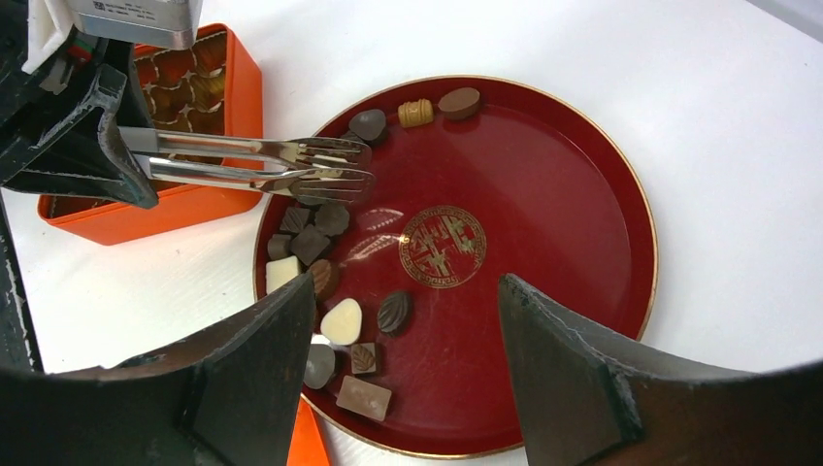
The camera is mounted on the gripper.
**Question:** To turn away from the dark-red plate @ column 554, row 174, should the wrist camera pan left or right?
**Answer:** left

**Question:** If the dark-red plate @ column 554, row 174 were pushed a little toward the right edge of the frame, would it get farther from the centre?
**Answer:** yes

